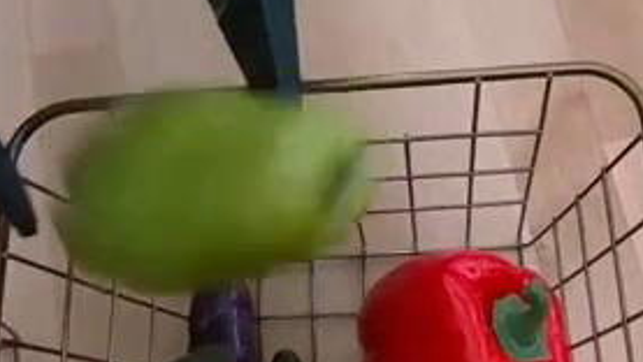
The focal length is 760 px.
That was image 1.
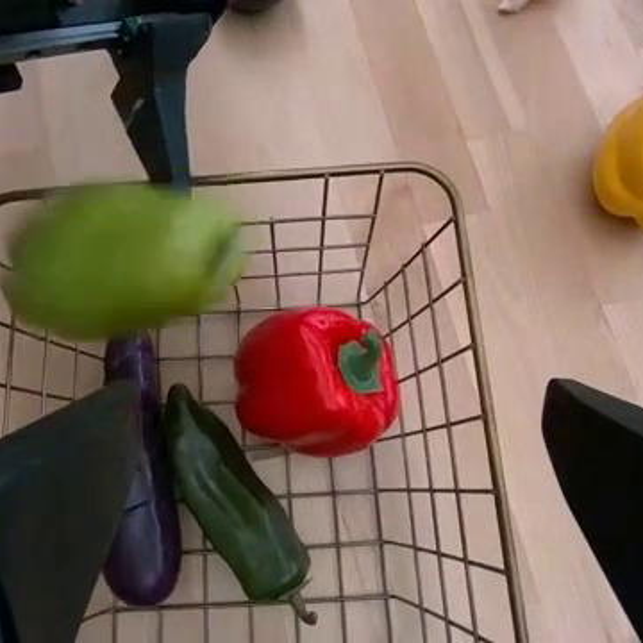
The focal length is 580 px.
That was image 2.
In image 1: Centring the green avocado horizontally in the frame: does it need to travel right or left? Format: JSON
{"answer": "right"}

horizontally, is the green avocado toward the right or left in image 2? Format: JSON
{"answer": "left"}

